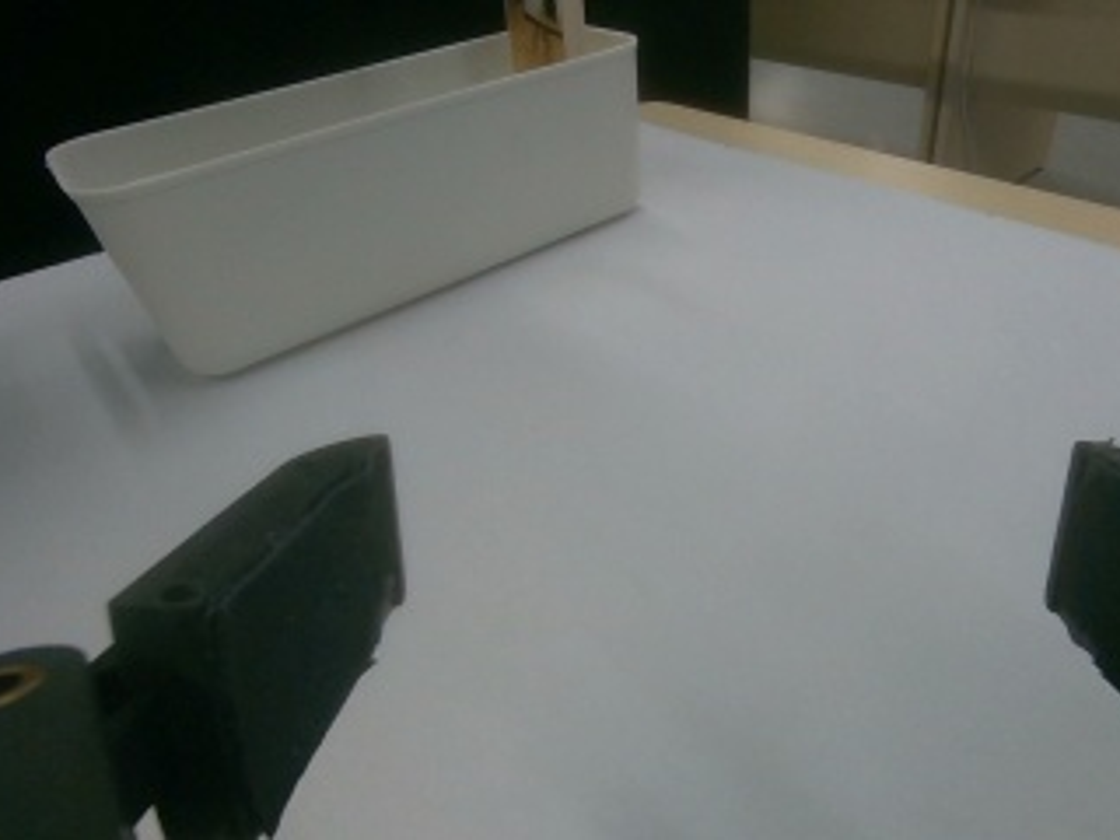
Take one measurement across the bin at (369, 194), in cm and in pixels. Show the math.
True size ≈ 25.7 cm
Edge pixels: (120, 266), (634, 102)
Size in pixels = sqrt((634 - 120)^2 + (266 - 102)^2) = 540 px
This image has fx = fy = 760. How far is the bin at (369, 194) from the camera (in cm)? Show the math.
Distance from the camera = focal length * true size / size in pixels = 760 * 25.7 / 540 = 36.2 cm
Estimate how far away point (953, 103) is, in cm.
169.0
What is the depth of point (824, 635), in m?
0.218
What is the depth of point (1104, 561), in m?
0.085
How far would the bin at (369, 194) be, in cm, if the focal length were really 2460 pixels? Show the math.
Distance from the camera = focal length * true size / size in pixels = 2460 * 25.7 / 540 = 117.1 cm
